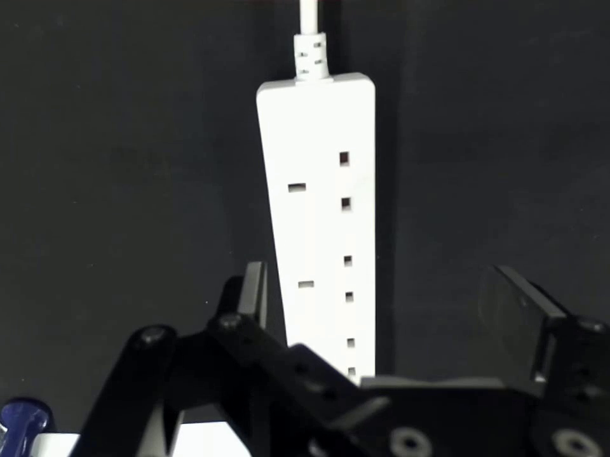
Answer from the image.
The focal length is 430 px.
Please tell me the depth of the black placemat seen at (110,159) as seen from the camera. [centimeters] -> 21.2cm.
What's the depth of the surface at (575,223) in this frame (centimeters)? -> 24.6cm.
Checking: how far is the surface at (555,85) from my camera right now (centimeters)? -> 21.0cm.
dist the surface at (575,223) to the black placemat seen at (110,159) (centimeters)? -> 25.0cm.
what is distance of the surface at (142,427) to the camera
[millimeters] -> 79mm.
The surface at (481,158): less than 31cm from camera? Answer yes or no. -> Yes.
